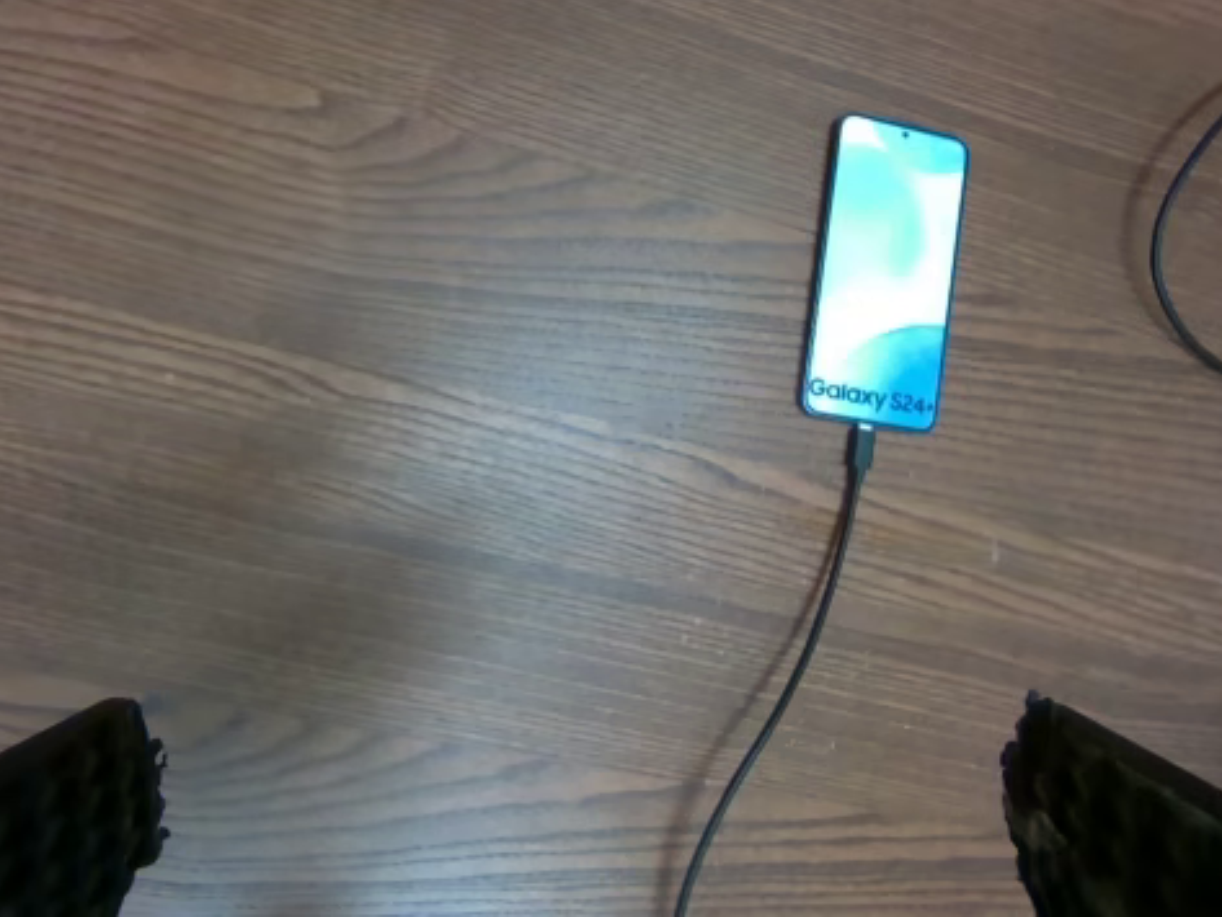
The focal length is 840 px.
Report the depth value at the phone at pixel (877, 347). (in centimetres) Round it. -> I'd say 43 cm.
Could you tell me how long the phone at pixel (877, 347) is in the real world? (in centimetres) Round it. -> That's around 16 cm.
